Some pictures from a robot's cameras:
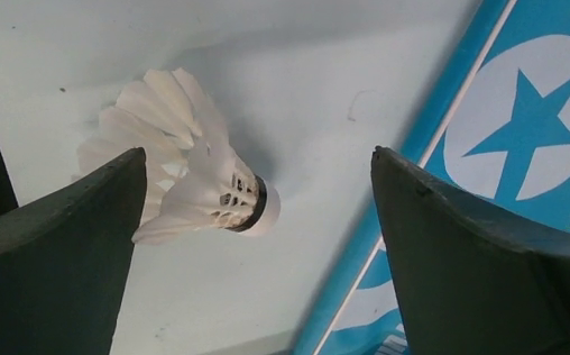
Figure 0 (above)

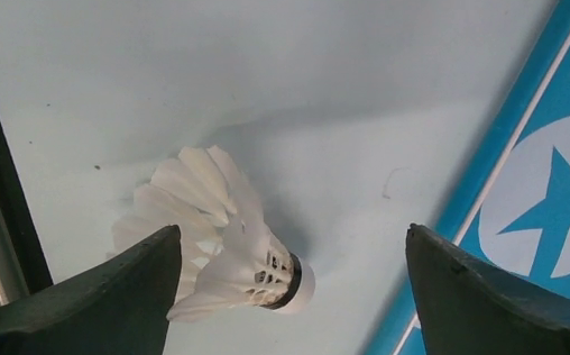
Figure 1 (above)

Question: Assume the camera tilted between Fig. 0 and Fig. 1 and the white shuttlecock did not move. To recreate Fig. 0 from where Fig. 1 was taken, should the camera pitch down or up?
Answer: down

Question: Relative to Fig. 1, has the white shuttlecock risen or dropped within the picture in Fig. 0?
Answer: risen

